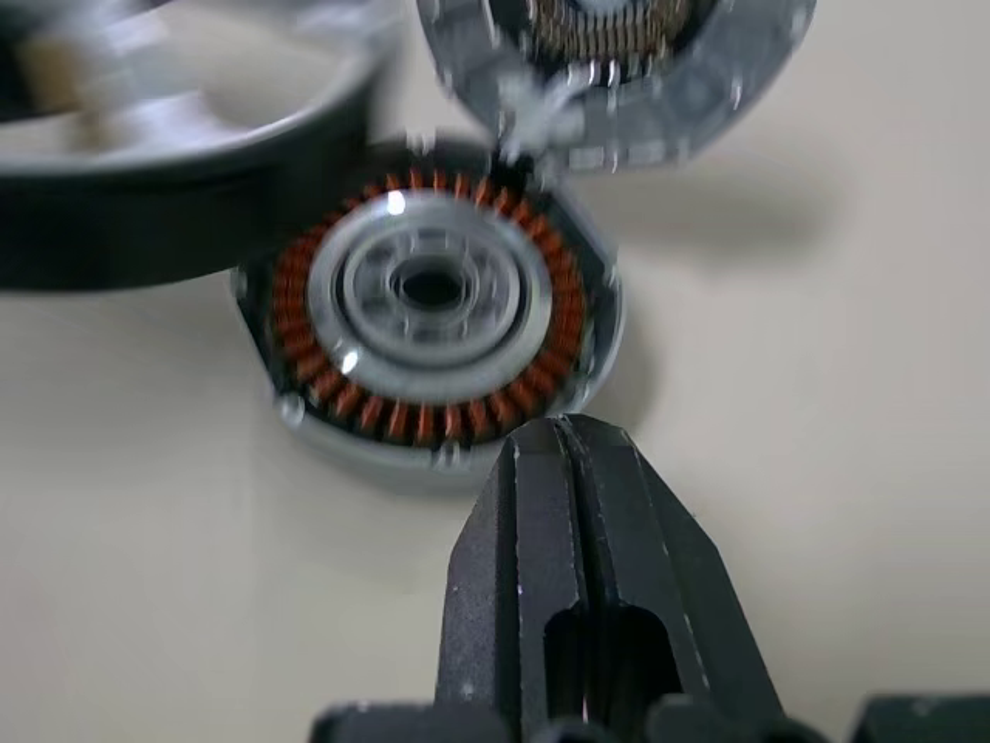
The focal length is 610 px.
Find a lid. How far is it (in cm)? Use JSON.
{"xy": [582, 84], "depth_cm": 15.7}
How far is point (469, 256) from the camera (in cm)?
15.7
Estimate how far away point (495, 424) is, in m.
0.141
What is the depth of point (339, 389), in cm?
14.0
